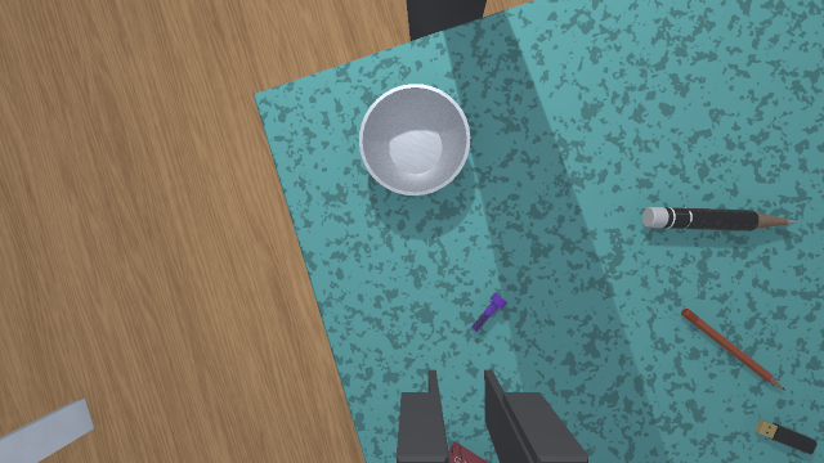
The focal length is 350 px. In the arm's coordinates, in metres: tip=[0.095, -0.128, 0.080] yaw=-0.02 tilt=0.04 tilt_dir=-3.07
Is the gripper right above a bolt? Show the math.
Bolt: pixel (489, 310)
Spot straight below the gripper: (443, 306)
Error right in the image ≈ 0.042 m
Error up in the image ≈ 0.000 m
Image right, in the arm's axes = (cos(yaw), sin(yaw)) = (cos(-0.02), sin(-0.02)) = (1.000, -0.020)
Image up, in the arm's axes = (-sin(yaw), cos(yaw)) = (0.020, 1.000)
Move = error right × image right + error up × image up = 0.042 × (1.000, -0.020) + 0.000 × (0.020, 1.000) = (0.042, -0.001) m
Goal = tip + move = (0.095, -0.128) + (0.042, -0.001) = (0.137, -0.129) m
Distance to move = √(0.042² + (-0.001)²) = 0.042 m
Lined up (within 0.02 m)? 0.042 ≥ 0.02, so no
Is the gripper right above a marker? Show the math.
Marker: pixel (710, 219)
Spot straight below the gripper: (443, 306)
Error right in the image ≈ 0.227 m
Error up in the image ≈ 0.082 m
Image right, in the arm's axes = (cos(yaw), sin(yaw)) = (cos(-0.02), sin(-0.02)) = (1.000, -0.020)
Image up, in the arm's axes = (-sin(yaw), cos(yaw)) = (0.020, 1.000)
Move = error right × image right + error up × image up = 0.227 × (1.000, -0.020) + 0.082 × (0.020, 1.000) = (0.229, 0.077) m
Goal = tip + move = (0.095, -0.128) + (0.229, 0.077) = (0.324, -0.051) m
Distance to move = √(0.229² + 0.077²) = 0.242 m
Lined up (within 0.02 m)? 0.242 ≥ 0.02, so no
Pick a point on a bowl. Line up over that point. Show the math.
Bowl: pixel (415, 139)
Spot straight below the gripper: (443, 306)
Error right in the image ≈ -0.026 m
Error up in the image ≈ 0.158 m
Image right, in the arm's axes = (cos(yaw), sin(yaw)) = (cos(-0.02), sin(-0.02)) = (1.000, -0.020)
Image up, in the arm's axes = (-sin(yaw), cos(yaw)) = (0.020, 1.000)
Move = error right × image right + error up × image up = -0.026 × (1.000, -0.020) + 0.158 × (0.020, 1.000) = (-0.023, 0.159) m
Goal = tip + move = (0.095, -0.128) + (-0.023, 0.159) = (0.072, 0.031) m
Distance to move = √((-0.023)² + 0.159²) = 0.161 m
Lined up to begin with (within 0.02 m)? 0.161 ≥ 0.02, so no
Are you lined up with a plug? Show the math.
Plug: pixel (787, 436)
Spot straight below the gripper: (443, 306)
Error right in the image ≈ 0.302 m
Error up in the image ≈ -0.111 m
Image right, in the arm's axes = (cos(yaw), sin(yaw)) = (cos(-0.02), sin(-0.02)) = (1.000, -0.020)
Image up, in the arm's axes = (-sin(yaw), cos(yaw)) = (0.020, 1.000)
Move = error right × image right + error up × image up = 0.302 × (1.000, -0.020) + (-0.111) × (0.020, 1.000) = (0.300, -0.117) m
Goal = tip + move = (0.095, -0.128) + (0.300, -0.117) = (0.395, -0.245) m
Distance to move = √(0.300² + (-0.117)²) = 0.322 m
Lined up (within 0.02 m)? 0.322 ≥ 0.02, so no
